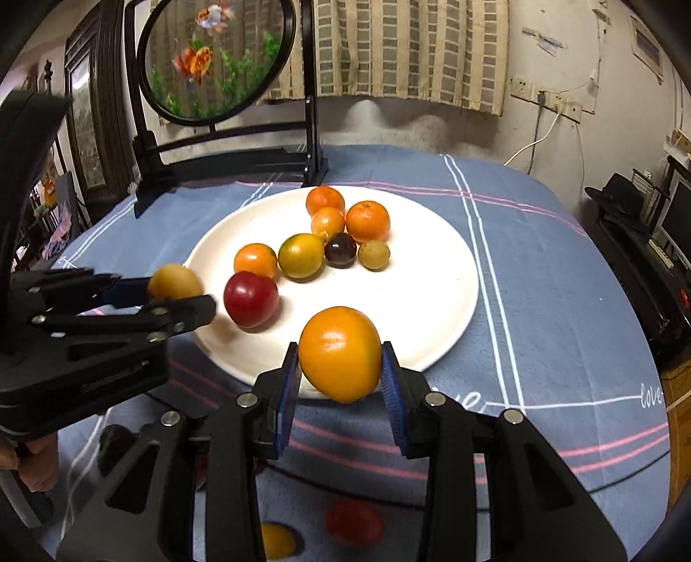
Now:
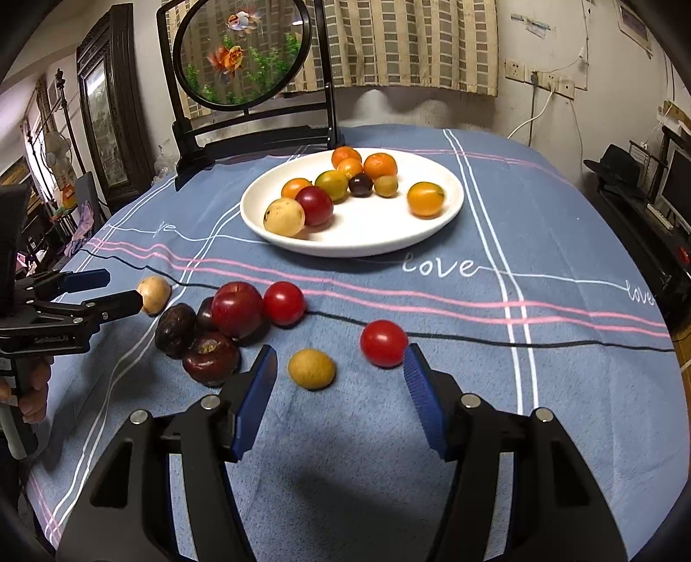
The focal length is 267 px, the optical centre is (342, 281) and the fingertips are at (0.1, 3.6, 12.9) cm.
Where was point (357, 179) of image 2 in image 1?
[336, 244]
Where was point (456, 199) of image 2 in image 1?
[469, 298]
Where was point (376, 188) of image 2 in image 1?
[361, 256]
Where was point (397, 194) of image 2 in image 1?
[389, 265]
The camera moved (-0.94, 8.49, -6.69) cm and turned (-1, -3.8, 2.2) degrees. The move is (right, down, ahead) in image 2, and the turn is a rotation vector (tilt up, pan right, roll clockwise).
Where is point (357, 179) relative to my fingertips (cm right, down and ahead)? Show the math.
In image 1: (336, 244)
Lens distortion: too large to triangulate
Depth by eye ~ 30.2 cm
Right of the camera ~ 1.8 cm
Down from the camera ~ -12.2 cm
Offset = (right, down, depth) - fingertips = (1.8, -12.2, 30.2) - (0.1, 3.6, 12.9) = (1.7, -15.8, 17.3) cm
Between the fingers? no
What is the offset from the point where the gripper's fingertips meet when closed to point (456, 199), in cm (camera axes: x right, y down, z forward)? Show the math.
In image 1: (469, 298)
Lens distortion: too large to triangulate
Depth by eye ~ 25.0 cm
Right of the camera ~ 11.9 cm
Down from the camera ~ -8.6 cm
Offset = (right, down, depth) - fingertips = (11.9, -8.6, 25.0) - (0.1, 3.6, 12.9) = (11.8, -12.2, 12.1) cm
Between the fingers? no
